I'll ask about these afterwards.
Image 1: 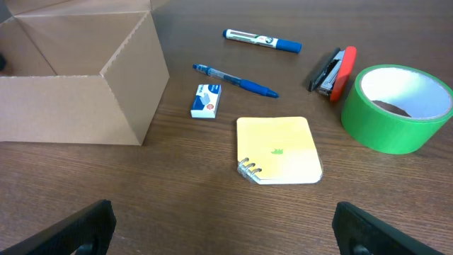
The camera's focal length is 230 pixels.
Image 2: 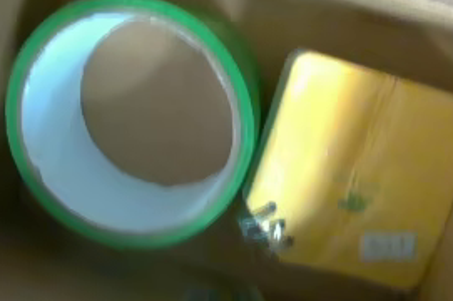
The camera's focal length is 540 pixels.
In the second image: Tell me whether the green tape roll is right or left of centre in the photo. Left
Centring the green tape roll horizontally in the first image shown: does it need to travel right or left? Left
